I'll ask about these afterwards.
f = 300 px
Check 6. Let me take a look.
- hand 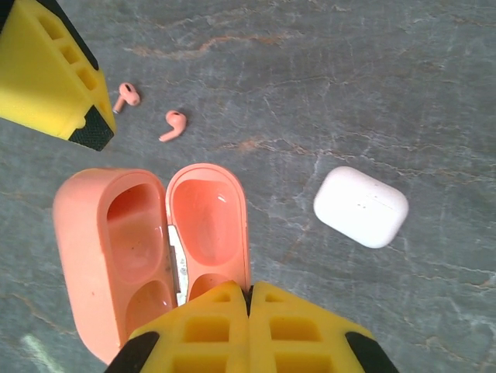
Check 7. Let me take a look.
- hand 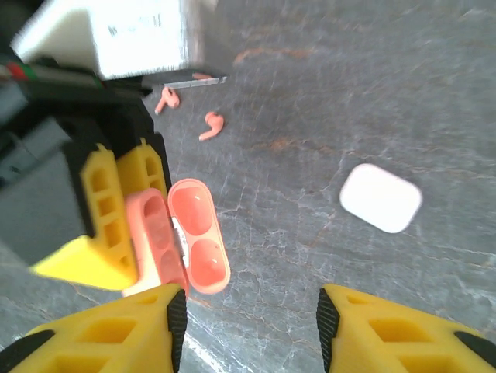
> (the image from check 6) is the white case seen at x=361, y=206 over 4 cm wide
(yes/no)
Yes
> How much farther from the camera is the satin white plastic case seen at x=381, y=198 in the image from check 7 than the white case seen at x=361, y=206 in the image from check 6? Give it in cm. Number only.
3.7
